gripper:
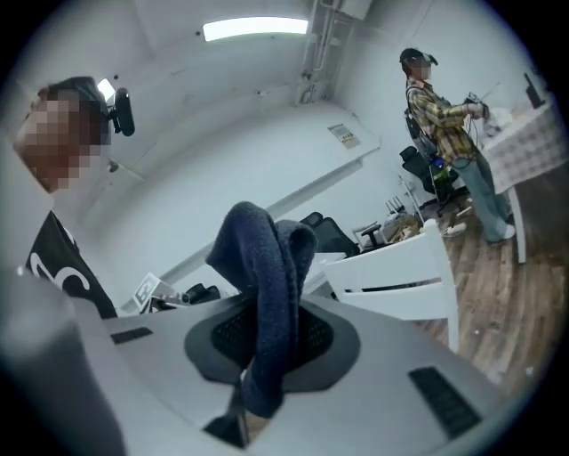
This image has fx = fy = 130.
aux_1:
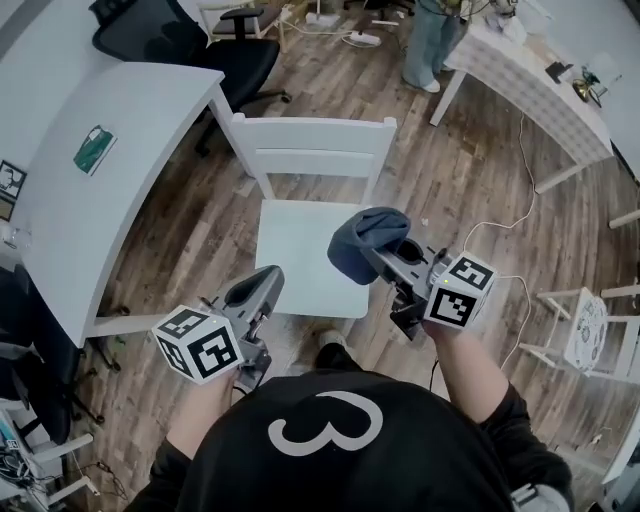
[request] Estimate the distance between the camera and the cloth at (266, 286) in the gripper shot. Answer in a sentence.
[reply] The range from the camera to the cloth at (266, 286) in the gripper shot is 6 cm.
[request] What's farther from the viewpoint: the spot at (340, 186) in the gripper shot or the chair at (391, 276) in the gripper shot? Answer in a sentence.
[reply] Of the pair the spot at (340, 186) in the gripper shot and the chair at (391, 276) in the gripper shot, the one farther out is the spot at (340, 186) in the gripper shot.
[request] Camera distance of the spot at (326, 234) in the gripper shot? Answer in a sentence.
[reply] The spot at (326, 234) in the gripper shot is at a depth of 143 cm.
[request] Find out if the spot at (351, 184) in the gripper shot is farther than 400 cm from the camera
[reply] no
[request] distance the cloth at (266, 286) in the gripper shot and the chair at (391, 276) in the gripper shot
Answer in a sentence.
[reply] Going straight from the cloth at (266, 286) in the gripper shot to the chair at (391, 276) in the gripper shot covers 31 cm.
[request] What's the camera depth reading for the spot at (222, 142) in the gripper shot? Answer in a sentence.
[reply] The range from the camera to the spot at (222, 142) in the gripper shot is 174 cm.
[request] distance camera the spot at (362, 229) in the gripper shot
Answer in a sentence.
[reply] The spot at (362, 229) in the gripper shot sits 121 cm from the camera.
